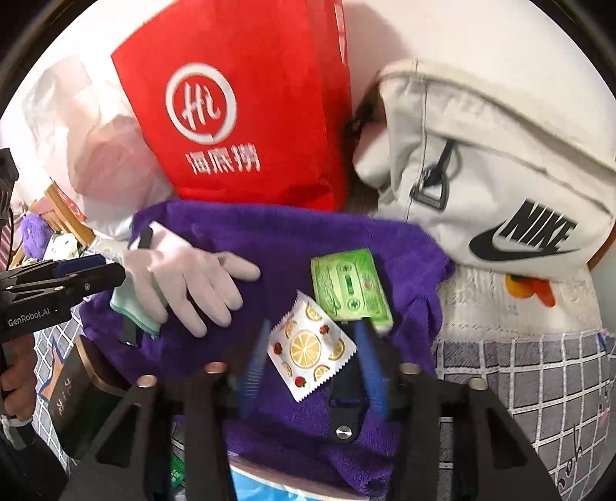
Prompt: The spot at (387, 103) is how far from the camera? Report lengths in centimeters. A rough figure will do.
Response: I'd estimate 15 centimeters.

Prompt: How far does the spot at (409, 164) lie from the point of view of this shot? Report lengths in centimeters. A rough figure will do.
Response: I'd estimate 18 centimeters.

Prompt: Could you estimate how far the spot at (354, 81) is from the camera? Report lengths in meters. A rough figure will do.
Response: The depth is 0.21 meters.

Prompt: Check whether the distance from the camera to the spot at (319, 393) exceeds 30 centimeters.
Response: no

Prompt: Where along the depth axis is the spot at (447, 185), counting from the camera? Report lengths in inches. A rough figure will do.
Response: 6 inches.

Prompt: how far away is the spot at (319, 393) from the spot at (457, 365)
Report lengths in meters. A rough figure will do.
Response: Best guess: 0.11 meters.

